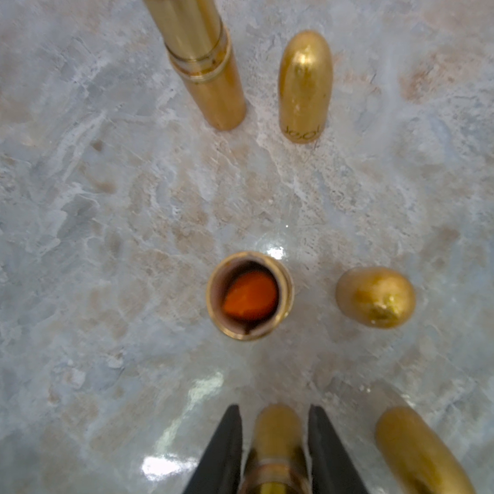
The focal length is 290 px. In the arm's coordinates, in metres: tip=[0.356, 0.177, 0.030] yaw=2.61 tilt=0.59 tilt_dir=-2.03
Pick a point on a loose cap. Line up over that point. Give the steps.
Loose cap: pixel (374, 296)
Spot straight below the gripper: (283, 401)
Gap right in the picture ≈ 0.026 m
Gap up in the picture ≈ 0.039 m
Picture right, in the arm's axes = (cos(yaw), sin(yaw)) = (cos(2.61), sin(2.61)) = (-0.862, 0.507)
Picture up, in the arm's axes = (-sin(yaw), cos(yaw)) = (-0.507, -0.862)
Move = gap right × picture right + gap up × picture up = 0.026 × (-0.862, 0.507) + 0.039 × (-0.507, -0.862) = (-0.042, -0.020) m
Target = tip + move = (0.356, 0.177) + (-0.042, -0.020) = (0.314, 0.157) m
Distance to move = √((-0.042)² + (-0.020)²) = 0.047 m
Lined up to begin with (within 0.02 m)? 0.047 ≥ 0.02, so no
